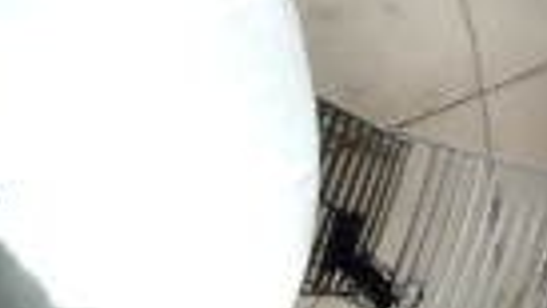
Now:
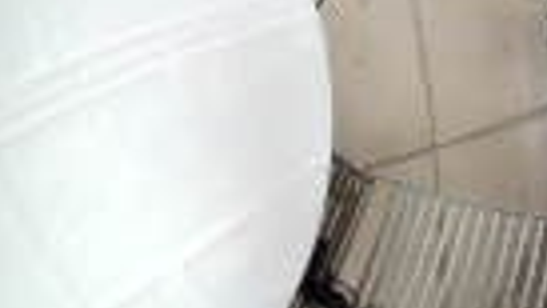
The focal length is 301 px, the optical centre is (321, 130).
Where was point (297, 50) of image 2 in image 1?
[254, 33]
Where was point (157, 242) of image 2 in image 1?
[126, 280]
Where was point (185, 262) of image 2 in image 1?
[159, 296]
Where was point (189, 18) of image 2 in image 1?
[110, 27]
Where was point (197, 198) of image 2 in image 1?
[157, 232]
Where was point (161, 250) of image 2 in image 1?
[131, 287]
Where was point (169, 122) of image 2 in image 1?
[109, 155]
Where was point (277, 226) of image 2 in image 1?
[257, 249]
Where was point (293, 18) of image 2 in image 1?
out of view
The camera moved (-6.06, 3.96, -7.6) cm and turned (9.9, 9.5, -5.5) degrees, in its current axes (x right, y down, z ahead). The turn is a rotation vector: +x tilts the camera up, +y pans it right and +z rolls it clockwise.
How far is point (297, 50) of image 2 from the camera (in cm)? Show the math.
Same point in image 1: (254, 33)
Lens distortion: small
Without the rotation = (254, 33) rotated by (-9.9, -9.5, 5.5) degrees = (211, 76)
Disparity in x = 211 - 297 = -86 px
Pixels from centre = 211 - 321 = -110 px
Depth = (focal length * move right - pixels from centre * move ahead) / disparity = (301 * (-6.06) - (-110) * (-7.6)) / (-86) = (-1824.06 - 836) / (-86) = -2660.06 / (-86) = 30.9 cm
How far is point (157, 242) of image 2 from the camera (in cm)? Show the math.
Same point in image 1: (126, 280)
Lens distortion: too large to triangulate
Depth: about 22.2 cm
